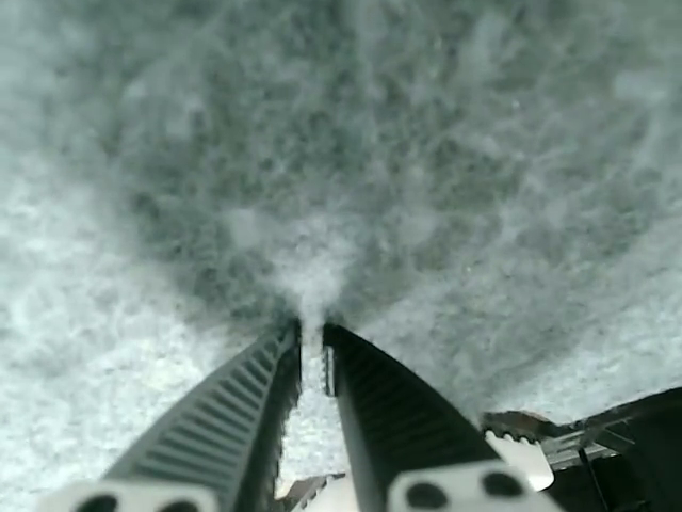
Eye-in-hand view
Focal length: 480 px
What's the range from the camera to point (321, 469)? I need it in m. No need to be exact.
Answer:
Point (321, 469) sits about 0.19 m away.
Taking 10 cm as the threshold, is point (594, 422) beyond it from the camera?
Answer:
Yes.
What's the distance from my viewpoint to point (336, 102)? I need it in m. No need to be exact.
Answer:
That's 0.08 m.
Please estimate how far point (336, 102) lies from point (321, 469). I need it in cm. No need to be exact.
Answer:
Roughly 16 cm in a straight line.
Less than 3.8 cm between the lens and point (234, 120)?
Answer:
No.
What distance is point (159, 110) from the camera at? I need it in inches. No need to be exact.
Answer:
3 in from the camera.
